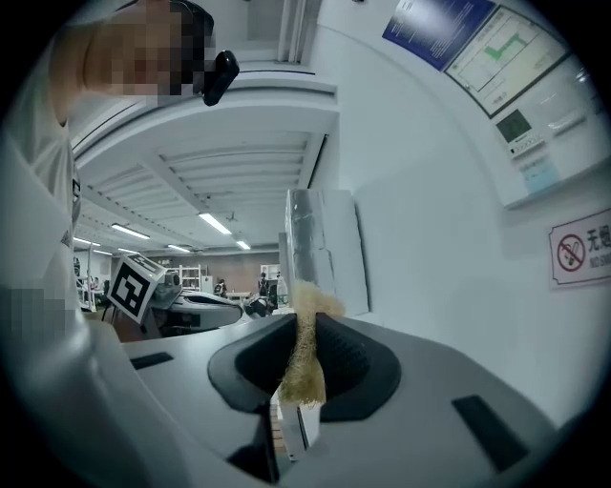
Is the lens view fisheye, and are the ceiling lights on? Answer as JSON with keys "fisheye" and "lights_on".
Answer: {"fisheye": true, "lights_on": true}
What's the distance from my viewpoint to the spot at pixel column 340, row 244 (centimeters)? Tell me briefly.
Answer: I'd estimate 68.7 centimetres.
The spot at pixel column 349, row 311 vs the spot at pixel column 234, row 172, which is nearer the lens? Tell me briefly.
Answer: The spot at pixel column 349, row 311 is closer.
In this image, which is closer: the spot @ column 308, row 353 or the spot at pixel column 221, row 204? Tell me briefly.
Answer: Going with the spot @ column 308, row 353.
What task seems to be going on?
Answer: Handling a tan, rough-textured object
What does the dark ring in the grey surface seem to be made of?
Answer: Black rubber or plastic
